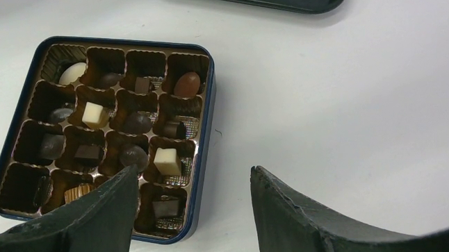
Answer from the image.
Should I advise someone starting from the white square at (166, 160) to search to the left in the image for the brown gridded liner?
Yes
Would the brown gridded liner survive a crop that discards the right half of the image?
Yes
